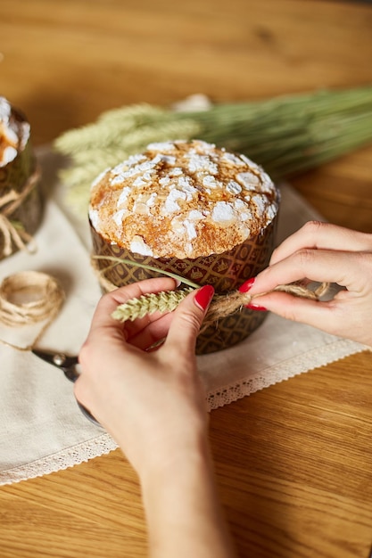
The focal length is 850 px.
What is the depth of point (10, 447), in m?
0.626
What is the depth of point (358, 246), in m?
0.619
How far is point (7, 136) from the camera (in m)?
0.725
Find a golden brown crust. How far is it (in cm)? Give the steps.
Pixel: (182, 201)
Endpoints: (89, 208), (276, 195)
Size in the image = sqrt((276 - 89)^2 + (208 - 195)^2) = 187 px
Actual size: about 14.0 cm
Distance from the camera = focal length * actual size / size in the image = 850 * 14.0 / 187 = 63.6 cm
